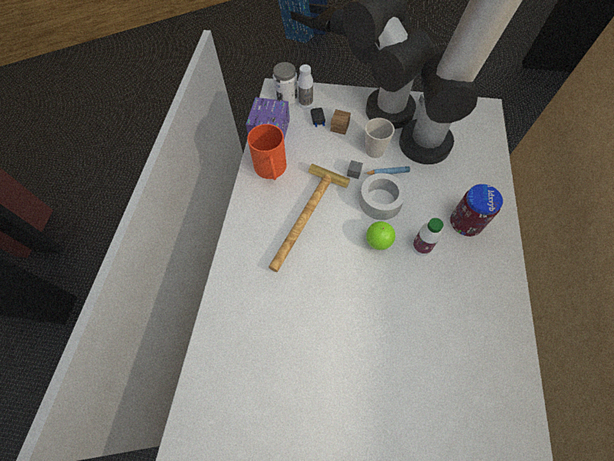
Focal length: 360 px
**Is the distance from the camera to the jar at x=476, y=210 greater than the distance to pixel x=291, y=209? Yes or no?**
No.

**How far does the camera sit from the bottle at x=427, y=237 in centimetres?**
78.2cm.

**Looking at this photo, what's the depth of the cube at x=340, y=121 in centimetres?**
99.9cm.

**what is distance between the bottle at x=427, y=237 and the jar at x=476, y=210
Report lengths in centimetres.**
12.2cm.

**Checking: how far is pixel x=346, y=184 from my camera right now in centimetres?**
92.9cm.

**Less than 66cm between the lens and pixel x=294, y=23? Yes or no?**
No.

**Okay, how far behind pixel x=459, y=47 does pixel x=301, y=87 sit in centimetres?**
29.4cm.

